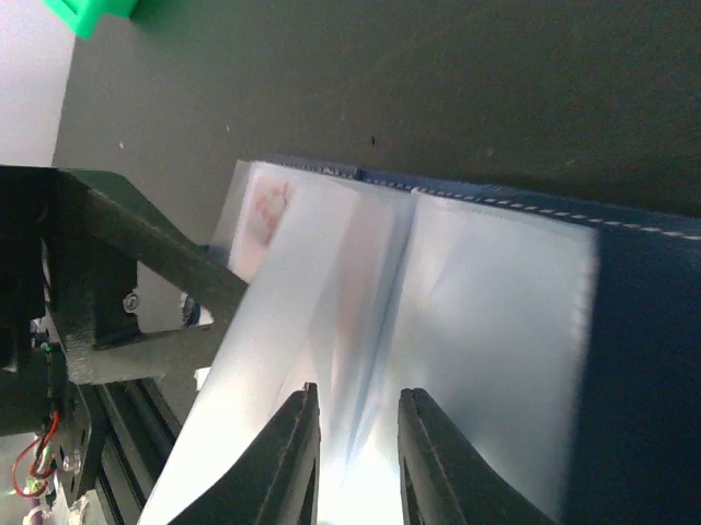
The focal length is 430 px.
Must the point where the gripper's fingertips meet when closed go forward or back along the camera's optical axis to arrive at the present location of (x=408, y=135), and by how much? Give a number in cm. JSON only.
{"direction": "forward", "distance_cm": 2.4}

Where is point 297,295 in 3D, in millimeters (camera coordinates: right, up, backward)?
(-12, -8, -104)

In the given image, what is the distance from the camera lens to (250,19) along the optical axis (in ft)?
0.625

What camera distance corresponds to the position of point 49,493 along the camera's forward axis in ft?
1.070

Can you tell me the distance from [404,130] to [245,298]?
64 millimetres

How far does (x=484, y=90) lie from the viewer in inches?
4.10

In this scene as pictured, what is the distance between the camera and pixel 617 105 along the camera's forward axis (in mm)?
83

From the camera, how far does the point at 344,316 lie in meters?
0.100

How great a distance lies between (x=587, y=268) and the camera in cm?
7.3

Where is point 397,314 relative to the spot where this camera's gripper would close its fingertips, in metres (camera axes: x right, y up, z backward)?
(0.009, 0.022, -0.002)

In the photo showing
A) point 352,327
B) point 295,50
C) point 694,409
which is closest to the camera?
point 694,409

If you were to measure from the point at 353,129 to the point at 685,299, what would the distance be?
98mm

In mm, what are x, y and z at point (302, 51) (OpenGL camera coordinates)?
(-16, 79, -159)

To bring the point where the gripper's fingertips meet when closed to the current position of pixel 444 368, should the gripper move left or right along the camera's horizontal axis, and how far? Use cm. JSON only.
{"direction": "right", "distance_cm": 1.7}

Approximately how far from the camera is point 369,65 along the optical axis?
0.133 metres

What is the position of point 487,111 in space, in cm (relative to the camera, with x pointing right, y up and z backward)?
(3.4, 3.7, -10.3)

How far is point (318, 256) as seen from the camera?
0.102 m

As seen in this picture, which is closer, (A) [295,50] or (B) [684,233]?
(B) [684,233]

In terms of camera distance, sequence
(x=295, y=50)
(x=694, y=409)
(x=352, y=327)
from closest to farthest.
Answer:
(x=694, y=409)
(x=352, y=327)
(x=295, y=50)

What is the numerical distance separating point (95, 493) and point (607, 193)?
320mm

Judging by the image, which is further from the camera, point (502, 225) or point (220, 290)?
point (220, 290)

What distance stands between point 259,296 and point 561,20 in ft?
0.309

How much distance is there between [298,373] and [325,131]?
83 mm

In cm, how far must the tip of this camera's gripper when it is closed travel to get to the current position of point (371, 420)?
0.7

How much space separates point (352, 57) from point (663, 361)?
0.120 m

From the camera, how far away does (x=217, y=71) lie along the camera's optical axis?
0.687 feet
